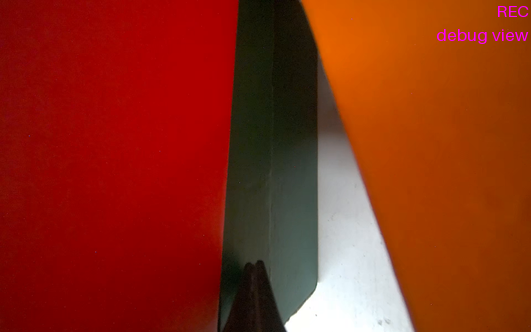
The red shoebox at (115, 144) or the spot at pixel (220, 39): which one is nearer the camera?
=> Comparing how far the red shoebox at (115, 144) and the spot at pixel (220, 39) are from the camera, the nearer is the red shoebox at (115, 144).
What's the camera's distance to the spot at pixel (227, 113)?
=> The camera is separated from the spot at pixel (227, 113) by 3.3in.
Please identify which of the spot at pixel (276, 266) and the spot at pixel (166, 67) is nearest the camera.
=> When the spot at pixel (276, 266) and the spot at pixel (166, 67) are compared by distance to the camera, the closer is the spot at pixel (166, 67).
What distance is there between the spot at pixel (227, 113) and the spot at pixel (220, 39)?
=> Measured in 3D, the distance from the spot at pixel (227, 113) to the spot at pixel (220, 39) is 1.2in.
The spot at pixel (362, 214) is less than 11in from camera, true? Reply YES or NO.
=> YES
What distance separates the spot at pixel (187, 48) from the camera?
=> From the viewpoint of this photo, the spot at pixel (187, 48) is 2.7in away.
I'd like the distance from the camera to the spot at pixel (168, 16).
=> The camera sees the spot at pixel (168, 16) at a depth of 2.4in.
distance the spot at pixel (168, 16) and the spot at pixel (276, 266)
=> Between the spot at pixel (168, 16) and the spot at pixel (276, 266), the distance is 5.1in.
